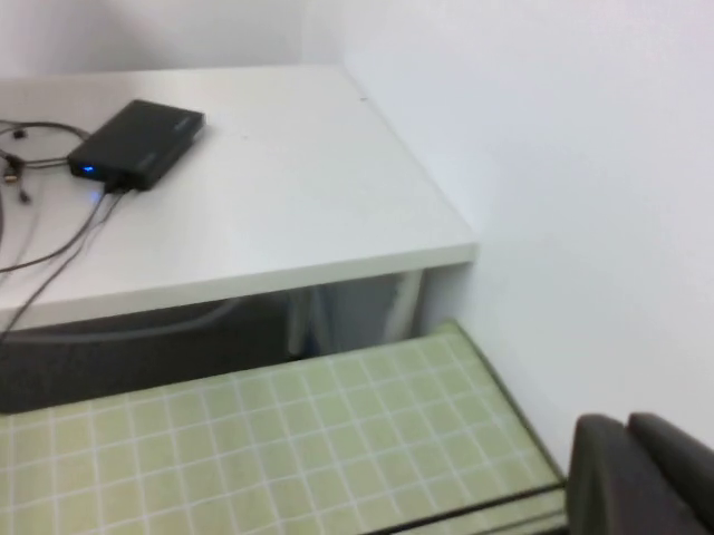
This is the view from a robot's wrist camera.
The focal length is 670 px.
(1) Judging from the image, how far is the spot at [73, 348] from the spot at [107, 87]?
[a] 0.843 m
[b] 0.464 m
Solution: [a]
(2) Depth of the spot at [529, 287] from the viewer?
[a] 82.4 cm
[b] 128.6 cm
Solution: [a]
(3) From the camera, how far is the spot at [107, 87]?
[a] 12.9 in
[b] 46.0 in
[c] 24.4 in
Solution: [b]
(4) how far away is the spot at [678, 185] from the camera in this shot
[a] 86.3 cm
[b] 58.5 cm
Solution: [b]
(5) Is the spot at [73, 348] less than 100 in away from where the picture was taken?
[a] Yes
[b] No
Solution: [a]
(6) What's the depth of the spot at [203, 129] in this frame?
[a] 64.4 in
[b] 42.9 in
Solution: [b]
